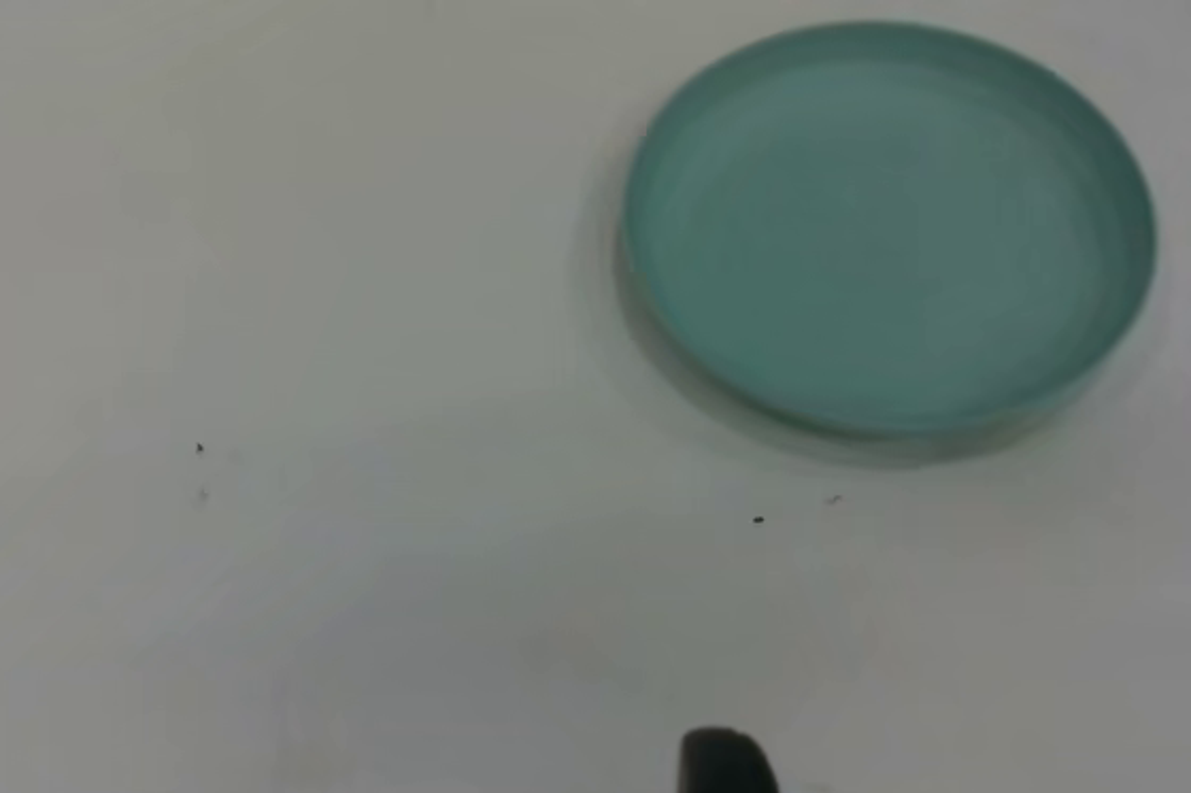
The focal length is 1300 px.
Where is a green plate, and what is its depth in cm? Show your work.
Pixel: (890, 224)
Endpoints: (623, 192), (1144, 296)
Apparent size = √((1144 − 623)² + (296 − 192)²) = 531 px
True size ≈ 20.1 cm
Distance = focal length × true size ÷ apparent size = 1300 × 20.1 ÷ 531 = 49.2 cm
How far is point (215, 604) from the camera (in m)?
0.469
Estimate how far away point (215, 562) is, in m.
0.476
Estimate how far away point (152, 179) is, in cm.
55.6
